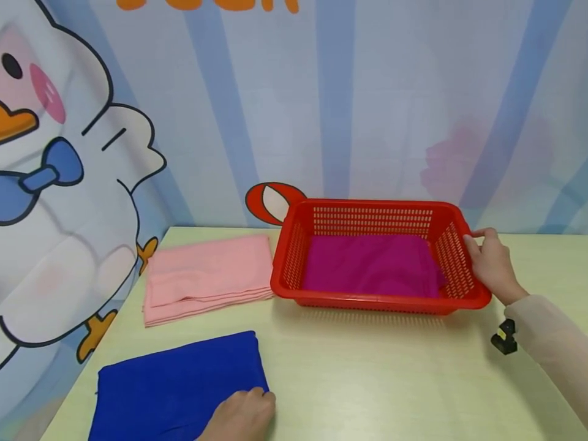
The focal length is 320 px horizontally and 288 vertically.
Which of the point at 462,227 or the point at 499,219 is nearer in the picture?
the point at 462,227

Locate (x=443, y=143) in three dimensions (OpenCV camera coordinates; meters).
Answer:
(0.270, -0.152, 0.555)

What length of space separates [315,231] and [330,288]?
15.8 cm

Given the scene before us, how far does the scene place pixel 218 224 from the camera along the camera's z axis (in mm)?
785

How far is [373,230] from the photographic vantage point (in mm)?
680

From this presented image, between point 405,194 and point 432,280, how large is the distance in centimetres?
19.9

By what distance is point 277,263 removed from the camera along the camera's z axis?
553mm

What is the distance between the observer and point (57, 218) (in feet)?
1.563

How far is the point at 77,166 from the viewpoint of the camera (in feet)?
1.609

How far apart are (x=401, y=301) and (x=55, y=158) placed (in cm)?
54.9

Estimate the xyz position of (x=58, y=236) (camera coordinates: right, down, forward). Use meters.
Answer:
(-0.333, 0.025, 0.471)

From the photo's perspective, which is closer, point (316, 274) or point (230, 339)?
point (230, 339)

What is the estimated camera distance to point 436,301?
48.7cm

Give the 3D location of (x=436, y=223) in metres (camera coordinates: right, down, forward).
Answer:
(0.301, 0.006, 0.650)

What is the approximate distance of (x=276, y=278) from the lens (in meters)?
0.528

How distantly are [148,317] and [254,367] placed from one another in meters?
0.237

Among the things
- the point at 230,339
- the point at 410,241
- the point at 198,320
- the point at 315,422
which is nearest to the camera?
the point at 315,422

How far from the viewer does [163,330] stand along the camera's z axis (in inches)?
22.77

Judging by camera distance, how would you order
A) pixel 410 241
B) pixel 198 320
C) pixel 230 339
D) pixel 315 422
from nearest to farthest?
pixel 315 422 → pixel 230 339 → pixel 198 320 → pixel 410 241

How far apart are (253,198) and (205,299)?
0.818ft

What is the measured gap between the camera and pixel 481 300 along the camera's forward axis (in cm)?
47.2

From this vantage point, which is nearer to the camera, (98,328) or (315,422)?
(315,422)

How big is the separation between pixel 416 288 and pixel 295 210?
11.15 inches
